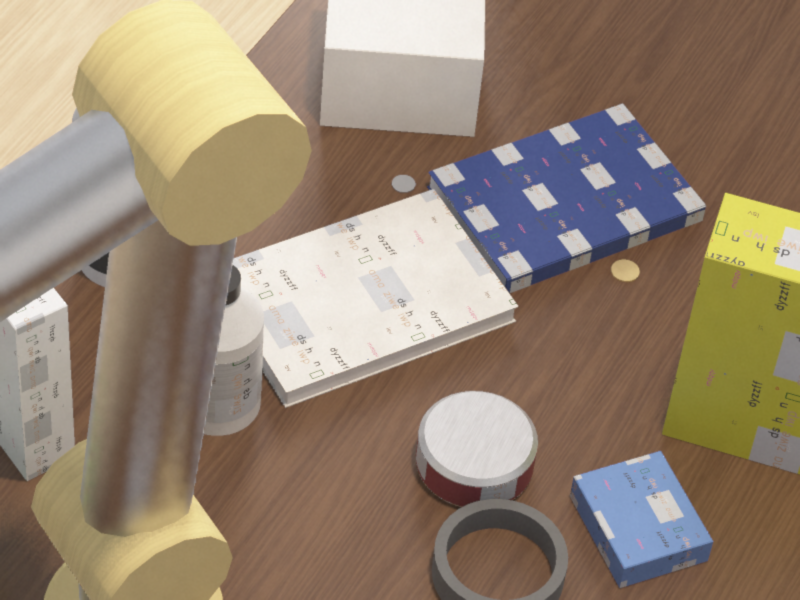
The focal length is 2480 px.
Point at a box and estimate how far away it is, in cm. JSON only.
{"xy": [403, 65], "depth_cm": 193.6}
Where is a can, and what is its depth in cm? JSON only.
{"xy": [476, 448], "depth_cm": 174.5}
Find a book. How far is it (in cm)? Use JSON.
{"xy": [370, 296], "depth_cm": 185.2}
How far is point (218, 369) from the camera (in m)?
1.723
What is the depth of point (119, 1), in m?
3.238
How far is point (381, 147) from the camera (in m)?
1.979
